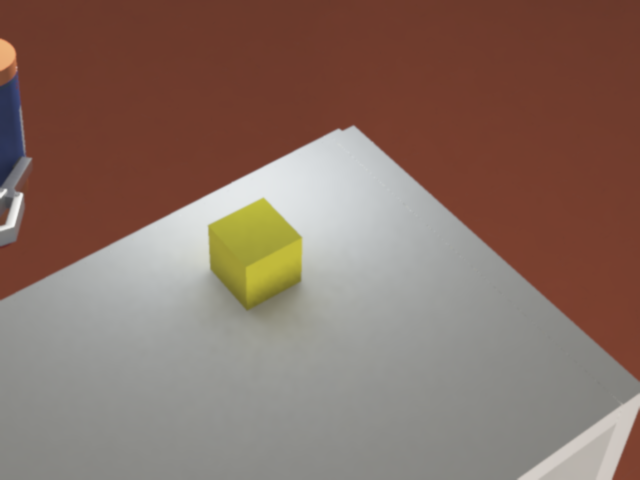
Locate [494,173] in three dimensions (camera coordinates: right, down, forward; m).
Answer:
(0.359, -0.137, 2.601)

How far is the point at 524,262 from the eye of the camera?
8.009 ft

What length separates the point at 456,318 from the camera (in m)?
0.68

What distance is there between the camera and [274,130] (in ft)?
8.75

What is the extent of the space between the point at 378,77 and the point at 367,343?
2166 millimetres

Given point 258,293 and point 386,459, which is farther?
point 258,293

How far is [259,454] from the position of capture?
61.9cm

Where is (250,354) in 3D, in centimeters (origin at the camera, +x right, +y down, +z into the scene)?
(-3.6, 6.0, 66.0)

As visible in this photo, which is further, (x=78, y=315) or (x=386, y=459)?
(x=78, y=315)

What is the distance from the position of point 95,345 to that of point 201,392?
64mm

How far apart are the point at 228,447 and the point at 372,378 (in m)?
0.08

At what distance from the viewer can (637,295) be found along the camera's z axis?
7.855ft

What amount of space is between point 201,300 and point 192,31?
2.26 meters

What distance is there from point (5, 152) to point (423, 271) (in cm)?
58.3

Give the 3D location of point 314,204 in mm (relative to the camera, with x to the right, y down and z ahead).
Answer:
(-3, -21, 733)

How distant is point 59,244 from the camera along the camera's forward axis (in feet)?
7.99

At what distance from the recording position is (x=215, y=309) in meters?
0.68

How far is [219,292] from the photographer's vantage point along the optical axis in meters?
0.69

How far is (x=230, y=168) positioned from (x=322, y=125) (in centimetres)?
23.2

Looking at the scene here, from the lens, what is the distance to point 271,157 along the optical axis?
2613 mm
